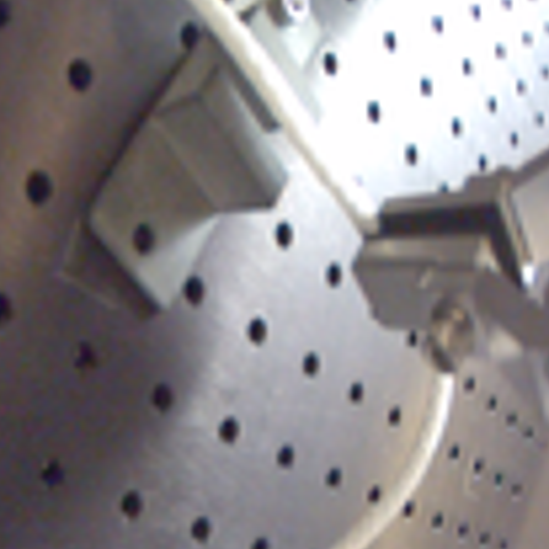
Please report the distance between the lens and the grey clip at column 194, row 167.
5.8 in
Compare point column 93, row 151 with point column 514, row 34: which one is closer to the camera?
point column 93, row 151
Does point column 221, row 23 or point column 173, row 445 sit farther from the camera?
point column 173, row 445
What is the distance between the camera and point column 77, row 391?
5.4 in
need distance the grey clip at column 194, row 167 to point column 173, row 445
2.3 in
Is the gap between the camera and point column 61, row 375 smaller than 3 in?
no
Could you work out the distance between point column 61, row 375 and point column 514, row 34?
10.0 in
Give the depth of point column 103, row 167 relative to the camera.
5.5 in
